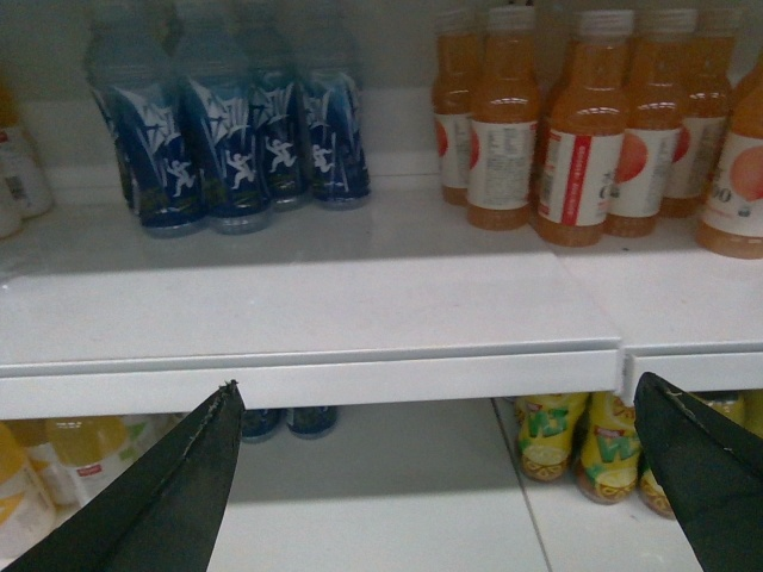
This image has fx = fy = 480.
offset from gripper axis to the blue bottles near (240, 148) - 151 mm to the left, 35 mm down
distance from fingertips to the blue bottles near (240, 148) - 423 mm
